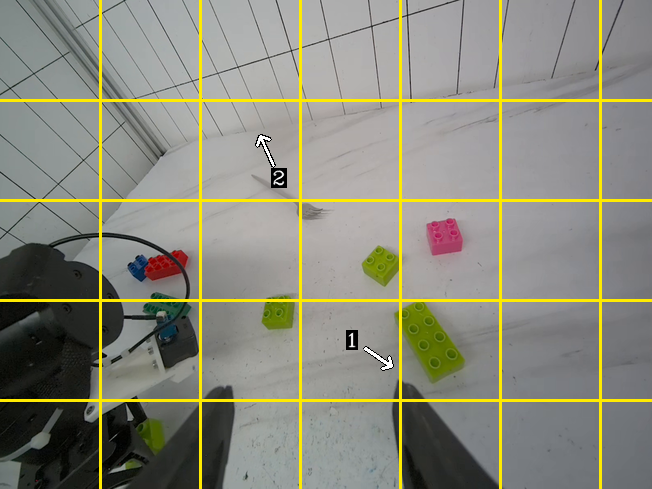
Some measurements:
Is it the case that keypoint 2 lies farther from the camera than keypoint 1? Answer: yep
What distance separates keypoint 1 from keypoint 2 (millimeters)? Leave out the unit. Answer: 564
